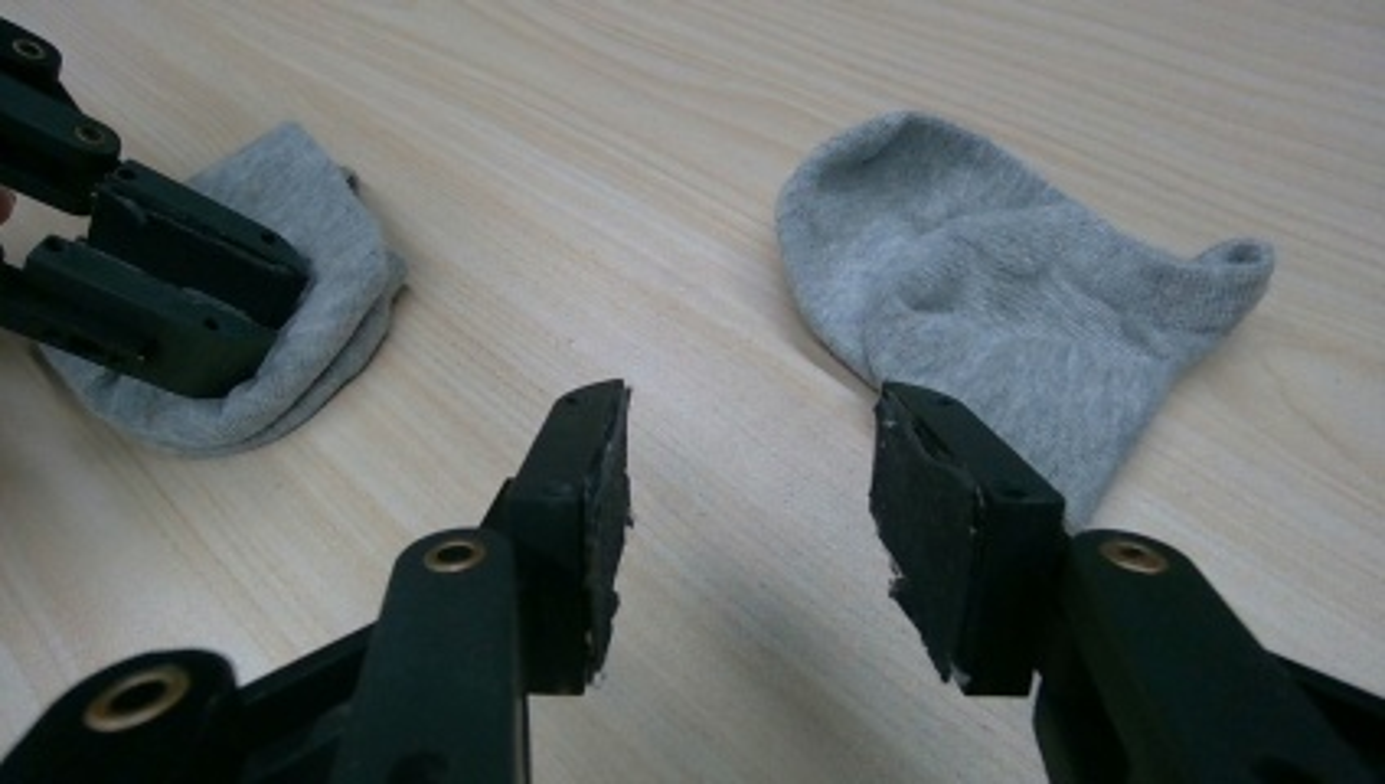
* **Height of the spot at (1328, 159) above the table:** 0.000 m
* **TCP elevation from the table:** 0.036 m
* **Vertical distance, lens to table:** 0.134 m
